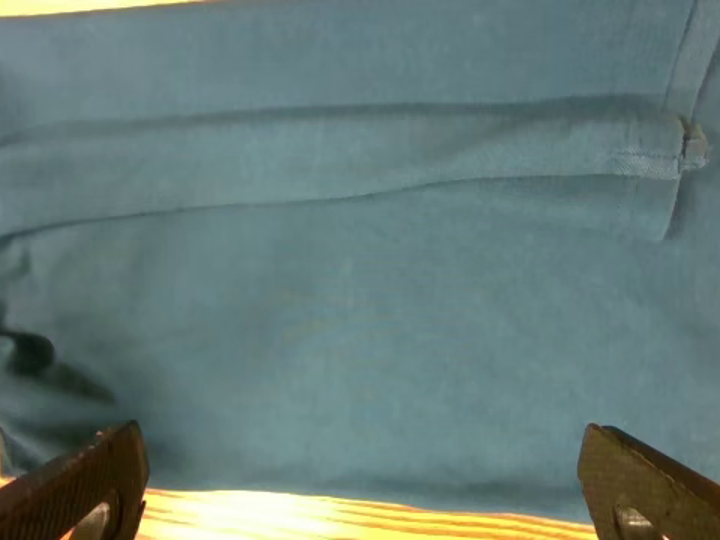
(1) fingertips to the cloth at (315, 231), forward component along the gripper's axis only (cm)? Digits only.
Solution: 20.3
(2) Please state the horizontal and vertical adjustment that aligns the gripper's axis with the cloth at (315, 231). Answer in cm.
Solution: left 3.6, then down 3.0
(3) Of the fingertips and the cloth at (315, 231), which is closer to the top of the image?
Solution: the cloth at (315, 231)
